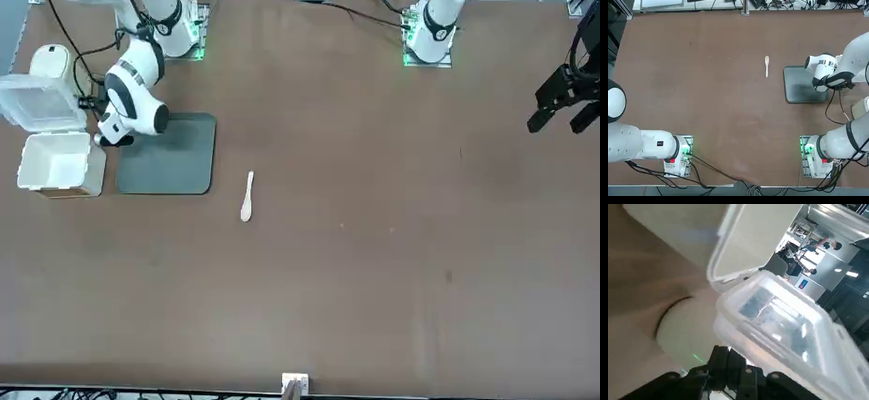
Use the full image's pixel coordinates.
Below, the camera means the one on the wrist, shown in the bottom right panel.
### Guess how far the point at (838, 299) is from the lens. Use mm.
5778 mm

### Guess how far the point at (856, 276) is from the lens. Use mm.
5365 mm

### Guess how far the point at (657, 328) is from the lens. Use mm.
313 mm

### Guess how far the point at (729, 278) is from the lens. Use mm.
165 mm

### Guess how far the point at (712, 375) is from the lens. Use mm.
107 mm

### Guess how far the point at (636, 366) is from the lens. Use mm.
335 mm

